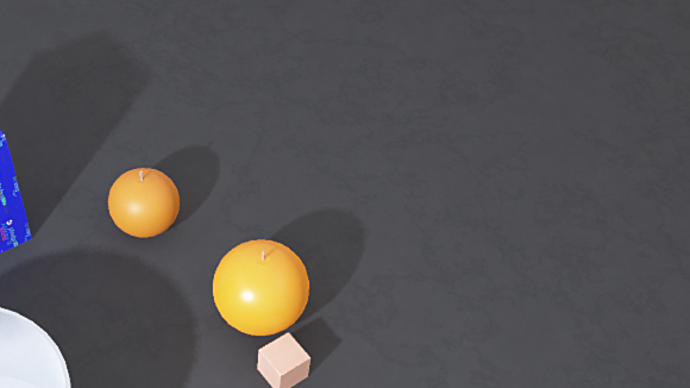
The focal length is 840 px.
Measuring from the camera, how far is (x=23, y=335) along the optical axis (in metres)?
0.60

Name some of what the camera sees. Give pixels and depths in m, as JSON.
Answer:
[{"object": "block", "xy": [283, 363], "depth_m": 0.666}]

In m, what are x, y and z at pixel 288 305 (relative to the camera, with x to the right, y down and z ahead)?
(-0.046, 0.090, 0.677)

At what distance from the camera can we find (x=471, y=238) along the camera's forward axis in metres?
0.82

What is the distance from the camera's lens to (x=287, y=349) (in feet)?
2.22

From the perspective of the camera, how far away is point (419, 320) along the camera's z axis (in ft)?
2.45

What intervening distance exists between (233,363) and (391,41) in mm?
494

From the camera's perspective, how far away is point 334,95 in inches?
37.41

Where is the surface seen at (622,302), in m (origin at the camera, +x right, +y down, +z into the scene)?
(0.258, 0.102, 0.789)

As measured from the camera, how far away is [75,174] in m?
0.82

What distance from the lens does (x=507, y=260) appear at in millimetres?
810

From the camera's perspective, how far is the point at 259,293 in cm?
66.7
